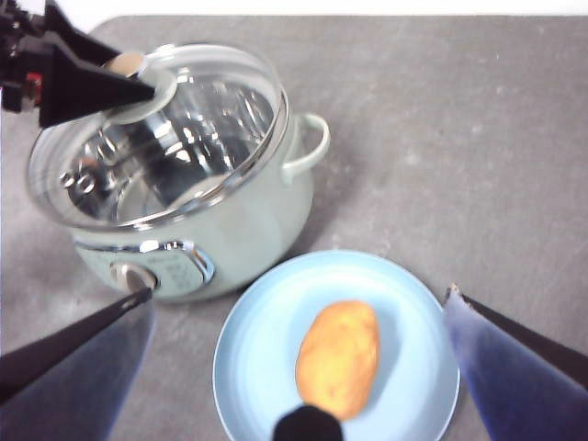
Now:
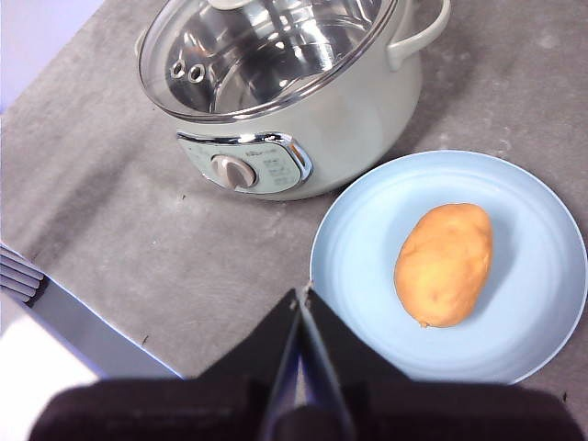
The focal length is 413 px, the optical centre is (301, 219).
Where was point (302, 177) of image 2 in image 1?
[205, 280]
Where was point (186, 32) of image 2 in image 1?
[91, 142]
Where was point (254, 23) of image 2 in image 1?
[158, 134]
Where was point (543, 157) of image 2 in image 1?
[416, 255]
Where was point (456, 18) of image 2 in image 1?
[340, 137]
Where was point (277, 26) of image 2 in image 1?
[180, 137]
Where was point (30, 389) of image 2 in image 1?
out of view
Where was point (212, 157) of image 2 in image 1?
[111, 264]
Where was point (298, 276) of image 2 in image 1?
[201, 379]
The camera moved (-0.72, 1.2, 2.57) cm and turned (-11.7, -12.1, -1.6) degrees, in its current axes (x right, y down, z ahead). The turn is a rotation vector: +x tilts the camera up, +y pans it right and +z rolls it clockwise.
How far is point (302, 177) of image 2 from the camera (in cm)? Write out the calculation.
Match in image 1: (205, 280)
Lens distortion: small
Corrected for the turn = (205, 280) rotated by (11.7, 12.1, 1.6) degrees = (294, 193)
Parallax in y = 193 − 177 = 16 px
Pixels from centre = 193 − 219 = -26 px
Depth = (focal length × move down − pixels from centre × move ahead) ÷ parallax = (413 × 1.2 − (-26) × 2.57) ÷ 16 = (495.6 − (-66.82)) ÷ 16 = 562.42 ÷ 16 = 35.2 cm
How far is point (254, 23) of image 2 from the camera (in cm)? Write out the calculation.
Match in image 1: (158, 134)
Lens distortion: small
Corrected for the turn = (158, 134) rotated by (11.7, 12.1, 1.6) degrees = (248, 44)
Parallax in y = 44 − 23 = 21 px
Pixels from centre = 44 − 219 = -175 px
Depth = (focal length × move down − pixels from centre × move ahead) ÷ parallax = (413 × 1.2 − (-175) × 2.57) ÷ 21 = (495.6 − (-449.75)) ÷ 21 = 945.35 ÷ 21 = 45.0 cm
